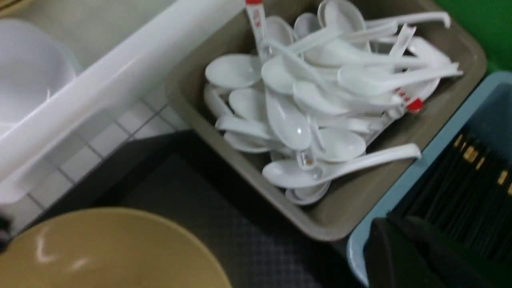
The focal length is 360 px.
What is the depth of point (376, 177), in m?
0.349
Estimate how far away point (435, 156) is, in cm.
34.7
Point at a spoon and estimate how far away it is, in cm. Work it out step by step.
Pixel: (233, 71)
Edge pixels: (205, 71), (260, 71)
Size in the image = 260 - 205 = 55 px
Physical size: about 5.7 cm
Depth = focal length * physical size / size in the image = 360 * 5.7 / 55 = 37.3 cm
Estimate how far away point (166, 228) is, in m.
0.329
